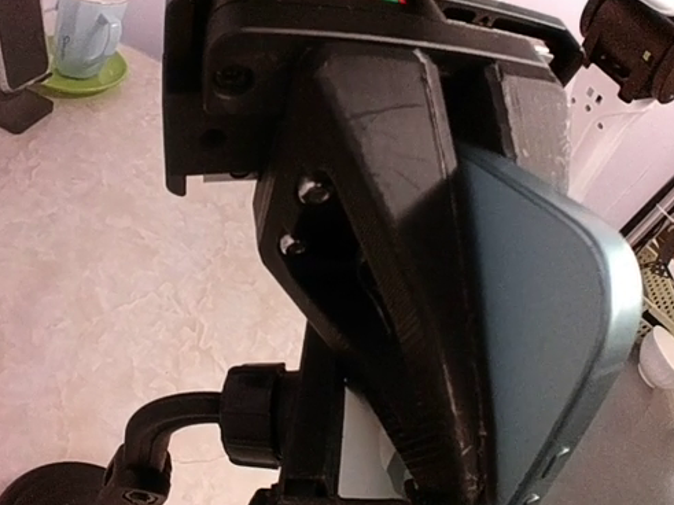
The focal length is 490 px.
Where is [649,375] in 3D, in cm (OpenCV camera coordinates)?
(51.8, 19.9, 66.9)

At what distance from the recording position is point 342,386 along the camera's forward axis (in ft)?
0.325

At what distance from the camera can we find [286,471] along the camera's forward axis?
0.081 meters

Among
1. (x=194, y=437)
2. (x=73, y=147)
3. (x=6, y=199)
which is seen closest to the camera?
(x=194, y=437)

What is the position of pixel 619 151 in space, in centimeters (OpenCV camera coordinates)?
(43.4, -15.8, 64.9)

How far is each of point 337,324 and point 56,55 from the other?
1.877 ft

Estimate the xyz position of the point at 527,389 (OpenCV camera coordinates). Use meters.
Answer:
(0.025, 0.018, 0.059)

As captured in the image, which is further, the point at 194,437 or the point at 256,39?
the point at 194,437

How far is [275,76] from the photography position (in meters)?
0.075

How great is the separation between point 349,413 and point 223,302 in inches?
12.92

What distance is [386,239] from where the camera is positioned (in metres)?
0.067

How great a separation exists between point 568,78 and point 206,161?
9.0 centimetres

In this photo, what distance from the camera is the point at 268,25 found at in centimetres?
6.9

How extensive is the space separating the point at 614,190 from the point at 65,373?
76.6 centimetres

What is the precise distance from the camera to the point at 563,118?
0.275 ft

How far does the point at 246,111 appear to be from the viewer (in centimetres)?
8.0

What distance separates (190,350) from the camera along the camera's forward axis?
35.9 centimetres

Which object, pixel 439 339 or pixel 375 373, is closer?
pixel 439 339

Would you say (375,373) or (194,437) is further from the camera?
(194,437)

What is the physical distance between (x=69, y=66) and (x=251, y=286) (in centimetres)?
35.1

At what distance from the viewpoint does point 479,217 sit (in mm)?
69

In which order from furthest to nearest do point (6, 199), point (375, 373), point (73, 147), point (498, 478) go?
point (73, 147) > point (6, 199) > point (375, 373) > point (498, 478)

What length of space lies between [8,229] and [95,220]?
0.081m
